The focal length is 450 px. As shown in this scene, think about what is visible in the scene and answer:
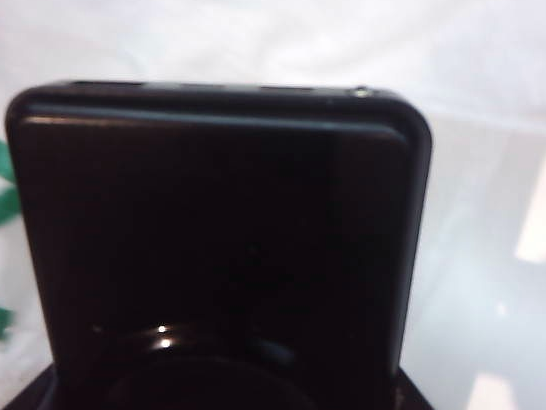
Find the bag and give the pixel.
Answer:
(241, 22)

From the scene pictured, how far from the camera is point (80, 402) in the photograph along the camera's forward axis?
88mm

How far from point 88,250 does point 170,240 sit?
0.015 metres

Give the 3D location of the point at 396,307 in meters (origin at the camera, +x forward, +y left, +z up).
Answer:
(0.079, -0.021, -0.018)

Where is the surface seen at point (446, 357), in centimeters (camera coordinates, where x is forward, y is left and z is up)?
(18.1, -6.8, -5.9)

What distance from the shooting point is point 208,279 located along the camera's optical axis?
3.13 inches

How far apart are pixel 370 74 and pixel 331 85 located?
0.062 feet

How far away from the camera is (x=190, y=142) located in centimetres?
7.2

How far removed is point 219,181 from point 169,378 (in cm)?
3.7

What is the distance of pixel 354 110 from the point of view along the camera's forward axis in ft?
0.226

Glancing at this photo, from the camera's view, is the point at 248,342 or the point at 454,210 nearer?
the point at 248,342

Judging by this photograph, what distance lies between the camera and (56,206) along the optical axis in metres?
0.079

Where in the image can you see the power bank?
(220,254)

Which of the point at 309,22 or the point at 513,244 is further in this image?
the point at 309,22

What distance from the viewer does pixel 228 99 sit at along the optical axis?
7.2 centimetres

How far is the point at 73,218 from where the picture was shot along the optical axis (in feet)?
0.259

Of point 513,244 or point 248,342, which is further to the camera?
point 513,244

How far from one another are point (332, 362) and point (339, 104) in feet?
0.149

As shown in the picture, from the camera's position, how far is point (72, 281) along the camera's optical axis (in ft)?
0.273
